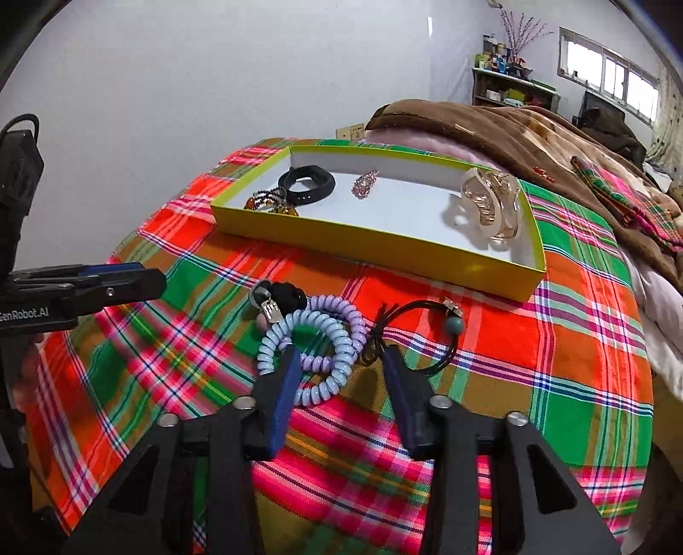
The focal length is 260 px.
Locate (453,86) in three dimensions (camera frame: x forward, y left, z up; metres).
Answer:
(1.384, -0.843, 1.475)

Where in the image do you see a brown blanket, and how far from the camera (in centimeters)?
[512,128], 44.7 centimeters

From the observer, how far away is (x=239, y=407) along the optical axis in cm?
7.3

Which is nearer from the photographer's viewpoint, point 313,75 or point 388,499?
point 388,499

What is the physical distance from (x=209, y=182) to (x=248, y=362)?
0.293m

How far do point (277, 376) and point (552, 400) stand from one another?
0.511ft

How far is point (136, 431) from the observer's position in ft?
0.368

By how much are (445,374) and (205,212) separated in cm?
28.6

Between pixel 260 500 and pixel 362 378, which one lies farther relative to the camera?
pixel 362 378

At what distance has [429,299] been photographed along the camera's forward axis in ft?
0.551

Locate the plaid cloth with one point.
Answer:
(576, 333)

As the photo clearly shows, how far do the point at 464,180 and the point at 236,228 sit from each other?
0.230 meters

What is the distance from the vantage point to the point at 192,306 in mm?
181

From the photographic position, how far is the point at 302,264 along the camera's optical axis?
19.9cm

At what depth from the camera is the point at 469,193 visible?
0.744ft

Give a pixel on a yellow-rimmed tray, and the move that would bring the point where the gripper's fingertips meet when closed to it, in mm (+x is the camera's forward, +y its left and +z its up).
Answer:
[376, 239], offset (41, -23, 68)

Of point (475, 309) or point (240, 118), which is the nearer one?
point (475, 309)

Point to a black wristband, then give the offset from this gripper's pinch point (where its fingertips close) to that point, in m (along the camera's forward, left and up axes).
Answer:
[307,182], offset (0.157, 0.038, 0.158)

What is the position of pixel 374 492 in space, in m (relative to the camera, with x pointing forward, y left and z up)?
(0.096, -0.016, -0.097)

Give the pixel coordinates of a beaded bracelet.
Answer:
(269,203)

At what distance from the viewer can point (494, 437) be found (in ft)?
0.198

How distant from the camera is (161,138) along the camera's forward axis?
61.7 centimetres
